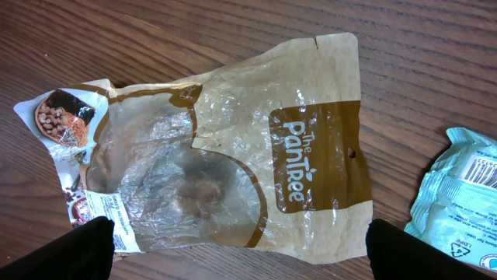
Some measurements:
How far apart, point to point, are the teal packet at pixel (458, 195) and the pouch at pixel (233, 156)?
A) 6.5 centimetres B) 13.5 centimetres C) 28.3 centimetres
B
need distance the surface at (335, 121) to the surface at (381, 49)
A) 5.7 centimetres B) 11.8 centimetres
A
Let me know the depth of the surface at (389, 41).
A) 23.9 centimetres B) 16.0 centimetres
B
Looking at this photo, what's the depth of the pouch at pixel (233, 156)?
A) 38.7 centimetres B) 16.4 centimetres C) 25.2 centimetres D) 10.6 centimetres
B
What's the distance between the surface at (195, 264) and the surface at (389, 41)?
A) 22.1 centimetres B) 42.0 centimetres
A
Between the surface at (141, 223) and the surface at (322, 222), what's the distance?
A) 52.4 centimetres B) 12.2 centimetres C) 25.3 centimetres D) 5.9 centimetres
B
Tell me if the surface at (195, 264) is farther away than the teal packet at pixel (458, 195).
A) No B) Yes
B
